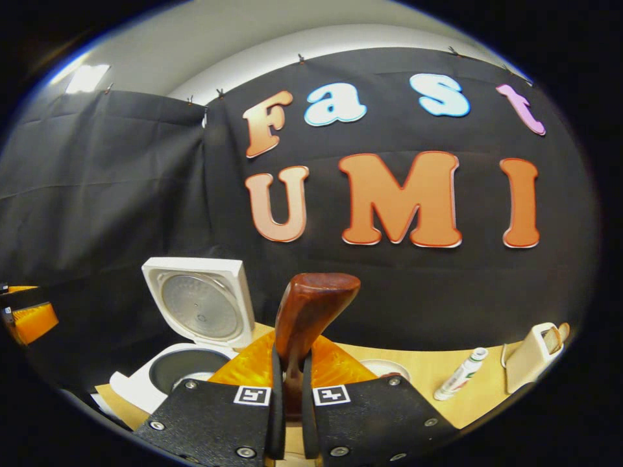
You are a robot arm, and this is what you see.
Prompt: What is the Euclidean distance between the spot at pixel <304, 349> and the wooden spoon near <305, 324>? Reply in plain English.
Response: I get 2.5 centimetres.

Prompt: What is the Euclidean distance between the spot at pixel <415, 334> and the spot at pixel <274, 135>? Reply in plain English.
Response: I get 103.0 centimetres.

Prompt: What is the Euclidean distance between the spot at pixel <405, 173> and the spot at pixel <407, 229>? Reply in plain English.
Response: I get 19.2 centimetres.

